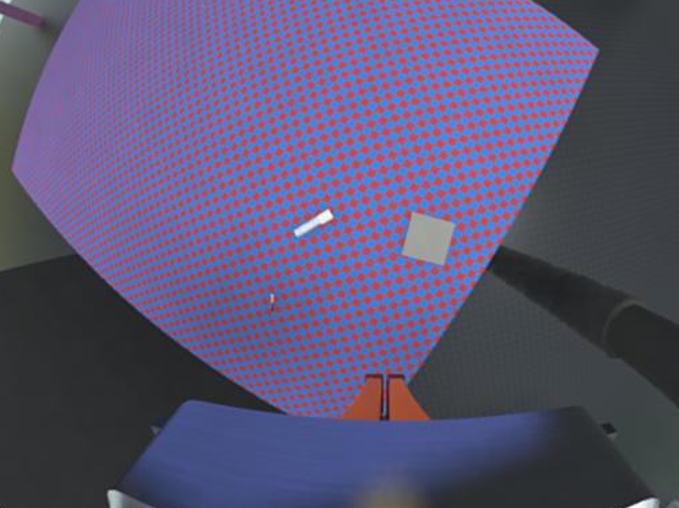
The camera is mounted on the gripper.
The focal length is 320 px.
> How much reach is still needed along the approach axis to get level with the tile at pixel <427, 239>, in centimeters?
Something like 22.5 cm.
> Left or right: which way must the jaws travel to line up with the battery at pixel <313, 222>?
Easy: left.
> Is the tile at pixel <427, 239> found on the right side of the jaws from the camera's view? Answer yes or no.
yes
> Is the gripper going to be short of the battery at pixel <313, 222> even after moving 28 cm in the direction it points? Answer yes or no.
no
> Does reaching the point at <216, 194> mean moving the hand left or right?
For the point at <216, 194>, it's left.
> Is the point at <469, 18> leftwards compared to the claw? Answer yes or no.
no
